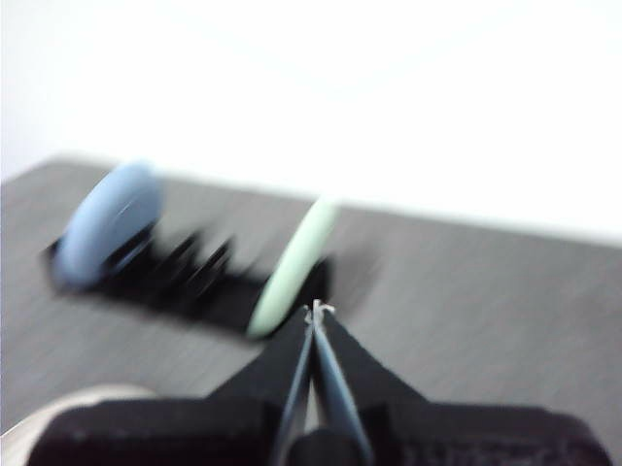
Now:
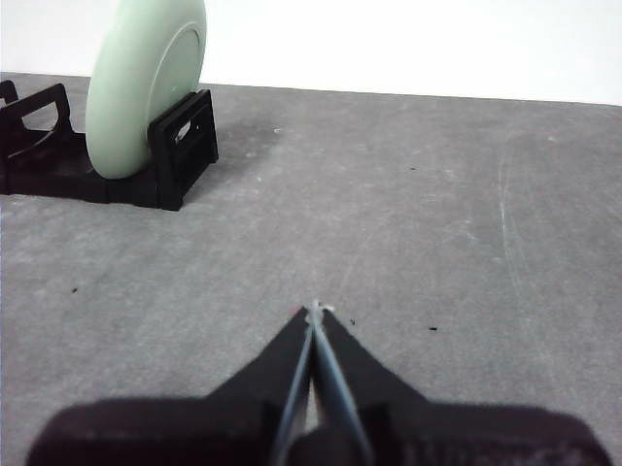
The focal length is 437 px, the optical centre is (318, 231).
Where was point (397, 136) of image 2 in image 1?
[475, 281]
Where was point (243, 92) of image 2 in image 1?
[349, 212]
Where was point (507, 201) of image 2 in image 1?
[558, 377]
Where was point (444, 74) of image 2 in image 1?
[526, 211]
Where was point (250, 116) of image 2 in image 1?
[354, 244]
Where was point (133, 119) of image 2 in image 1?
[283, 307]
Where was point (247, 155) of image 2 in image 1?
[351, 295]
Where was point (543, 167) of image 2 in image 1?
[599, 337]
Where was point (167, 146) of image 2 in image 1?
hidden
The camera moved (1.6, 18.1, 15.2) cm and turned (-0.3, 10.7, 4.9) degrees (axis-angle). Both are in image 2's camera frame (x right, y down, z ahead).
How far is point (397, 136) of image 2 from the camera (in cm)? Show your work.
Match in image 1: (475, 281)
Lens distortion: small
Corrected for the turn = (475, 281) rotated by (0.3, -10.7, -4.9) degrees = (391, 267)
Shift in y = 267 - 136 = 131 px
Pixels from centre = 267 - 231 = 36 px
Depth = (focal length * move down - pixels from centre * move ahead) / shift = (437 * 18.1 - 36 * 15.2) / 131 = (7909.7 - 547.2) / 131 = 7362.5 / 131 = 56.2 cm
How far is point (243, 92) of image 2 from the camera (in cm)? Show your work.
Match in image 1: (349, 212)
Lens distortion: small
Corrected for the turn = (349, 212) rotated by (0.3, -10.7, -4.9) degrees = (265, 211)
Shift in y = 211 - 92 = 119 px
Pixels from centre = 211 - 231 = -20 px
Depth = (focal length * move down - pixels from centre * move ahead) / shift = (437 * 18.1 - (-20) * 15.2) / 119 = (7909.7 - (-304)) / 119 = 8213.7 / 119 = 69.0 cm
